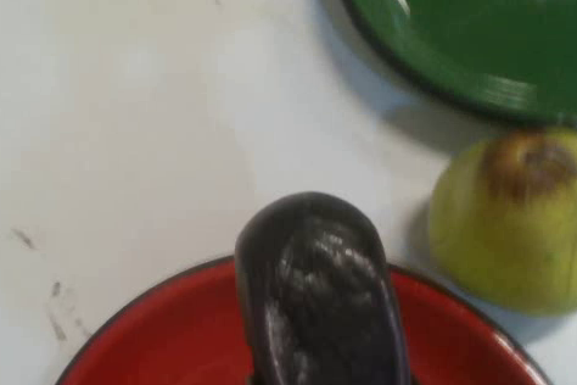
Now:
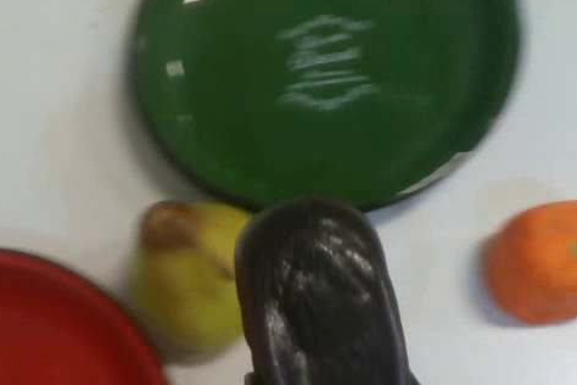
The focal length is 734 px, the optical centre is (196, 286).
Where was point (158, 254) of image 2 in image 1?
[525, 201]
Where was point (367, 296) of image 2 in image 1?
moved
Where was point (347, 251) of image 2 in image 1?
moved
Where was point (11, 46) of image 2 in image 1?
[184, 21]
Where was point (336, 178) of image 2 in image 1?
out of view
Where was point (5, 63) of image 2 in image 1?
[183, 42]
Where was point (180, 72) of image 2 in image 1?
out of view
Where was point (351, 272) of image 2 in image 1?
moved
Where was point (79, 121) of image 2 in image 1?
[291, 84]
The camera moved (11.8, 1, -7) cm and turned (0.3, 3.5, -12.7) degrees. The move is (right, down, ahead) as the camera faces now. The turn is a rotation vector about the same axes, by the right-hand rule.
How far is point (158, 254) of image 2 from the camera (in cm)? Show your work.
Same point in image 1: (525, 201)
Lens distortion: small
With the camera's turn undone = (525, 201) rotated by (-0.3, -3.5, 12.7) degrees = (483, 275)
Disparity in x = 483 - 158 = 325 px
Pixels from centre = 483 - 196 = 287 px
Depth = (focal length * move right - pixels from centre * move ahead) / disparity = (734 * 11.8 - 287 * (-7)) / 325 = (8661.2 - (-2009)) / 325 = 10670.2 / 325 = 32.8 cm
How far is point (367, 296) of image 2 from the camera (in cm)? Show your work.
Same point in image 1: it moved, so can't triangulate
Depth ≈ 16.1 cm
